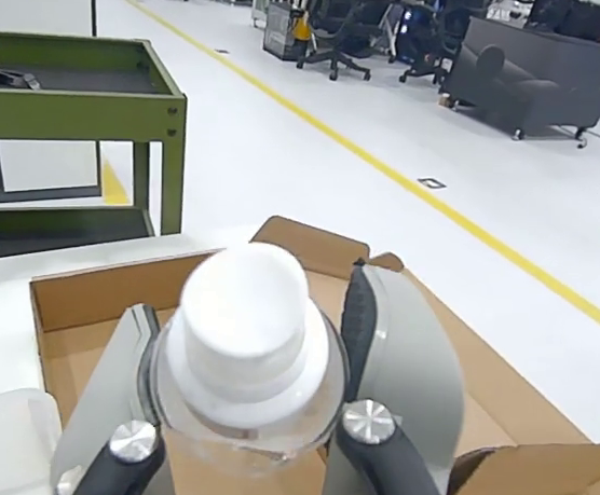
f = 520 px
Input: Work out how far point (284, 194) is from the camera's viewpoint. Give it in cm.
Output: About 229.6cm
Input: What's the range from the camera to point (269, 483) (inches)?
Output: About 16.0in
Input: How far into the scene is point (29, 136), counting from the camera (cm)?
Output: About 60.9cm
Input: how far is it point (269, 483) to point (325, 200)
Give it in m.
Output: About 1.940m
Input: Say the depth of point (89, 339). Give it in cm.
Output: About 51.7cm
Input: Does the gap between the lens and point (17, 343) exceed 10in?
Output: Yes
